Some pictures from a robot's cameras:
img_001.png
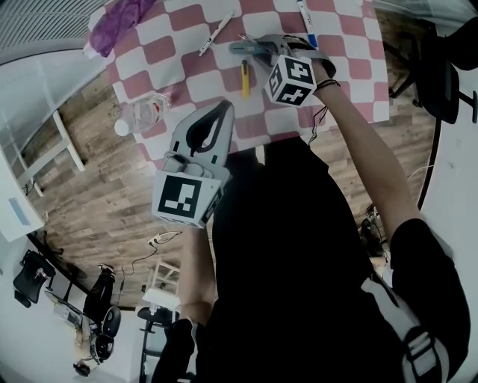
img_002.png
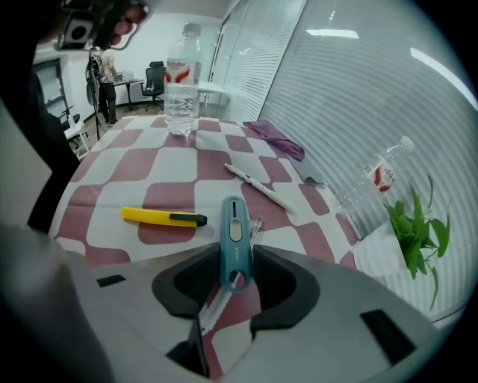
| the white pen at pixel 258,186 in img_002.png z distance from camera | 0.182 metres |
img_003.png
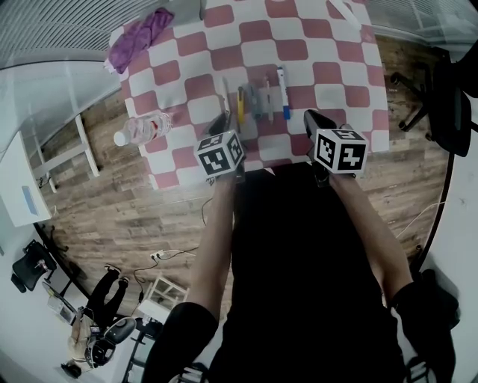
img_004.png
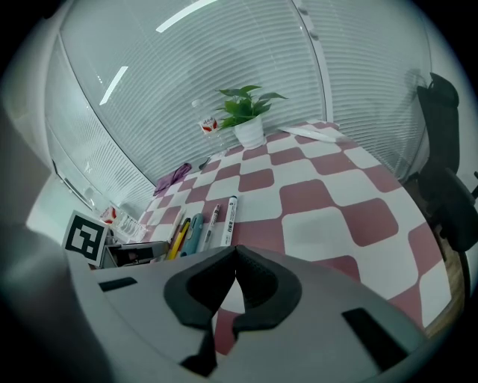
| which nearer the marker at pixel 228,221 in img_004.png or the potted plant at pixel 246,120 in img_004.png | the marker |
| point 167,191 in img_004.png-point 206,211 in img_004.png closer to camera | point 206,211 in img_004.png |
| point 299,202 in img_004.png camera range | 0.174 metres |
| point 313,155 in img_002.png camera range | 0.353 metres |
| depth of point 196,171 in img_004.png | 0.451 metres |
